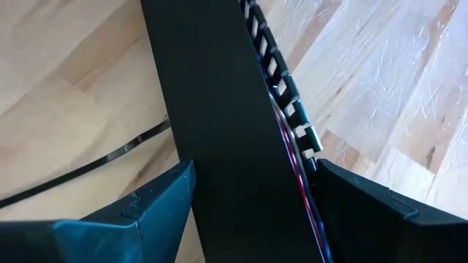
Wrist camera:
**Along the approach axis only, how far from the fingertips to the long black strip @ (x=163, y=126) (inches)? No need to be exact.**
Approx. 2 inches.

**Align with the long black strip @ (x=163, y=126): left or right?**
Left.

